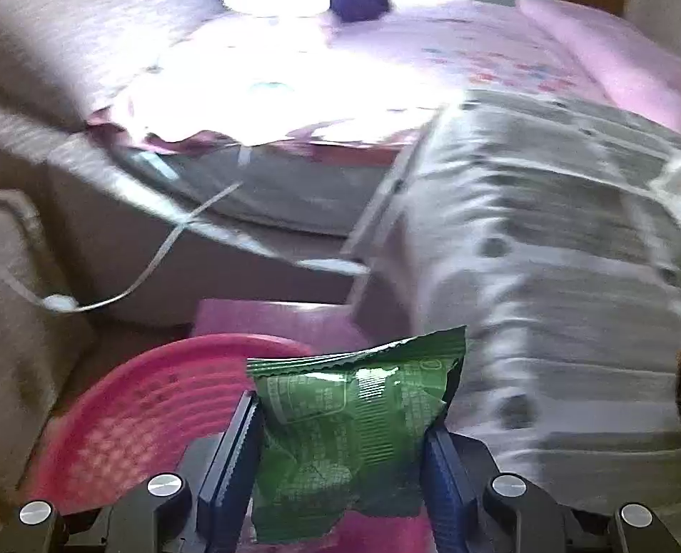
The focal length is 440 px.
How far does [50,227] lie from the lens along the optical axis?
2.371ft

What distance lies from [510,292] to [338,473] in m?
0.143

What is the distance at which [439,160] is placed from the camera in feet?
1.066

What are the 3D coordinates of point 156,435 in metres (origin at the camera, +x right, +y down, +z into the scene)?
(-0.121, 0.104, 0.260)

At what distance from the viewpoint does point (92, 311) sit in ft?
2.906

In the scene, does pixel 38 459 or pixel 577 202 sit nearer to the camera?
pixel 577 202

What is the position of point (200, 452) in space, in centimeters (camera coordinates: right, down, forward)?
(-3.0, 3.8, 8.7)

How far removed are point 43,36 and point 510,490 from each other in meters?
0.942

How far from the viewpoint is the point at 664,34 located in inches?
99.01

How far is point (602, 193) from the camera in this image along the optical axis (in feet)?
0.923

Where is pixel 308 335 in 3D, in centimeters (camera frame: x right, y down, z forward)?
(-3.6, 6.6, 49.0)

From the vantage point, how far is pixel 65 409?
2.554ft

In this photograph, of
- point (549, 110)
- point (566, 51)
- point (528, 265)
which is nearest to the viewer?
point (528, 265)

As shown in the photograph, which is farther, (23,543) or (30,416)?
(30,416)

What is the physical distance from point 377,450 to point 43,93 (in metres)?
0.874

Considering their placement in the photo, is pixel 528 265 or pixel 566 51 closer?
pixel 528 265

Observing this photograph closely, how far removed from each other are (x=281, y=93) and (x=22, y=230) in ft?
1.785

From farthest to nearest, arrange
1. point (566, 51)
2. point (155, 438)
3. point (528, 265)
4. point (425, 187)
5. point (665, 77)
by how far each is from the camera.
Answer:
point (566, 51)
point (665, 77)
point (425, 187)
point (155, 438)
point (528, 265)

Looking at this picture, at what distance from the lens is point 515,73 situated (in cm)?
94.1

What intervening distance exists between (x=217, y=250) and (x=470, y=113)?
0.496m

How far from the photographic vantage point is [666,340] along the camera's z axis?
0.618 ft

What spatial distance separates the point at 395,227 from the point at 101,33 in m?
0.822

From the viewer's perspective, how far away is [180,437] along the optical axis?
0.272 m
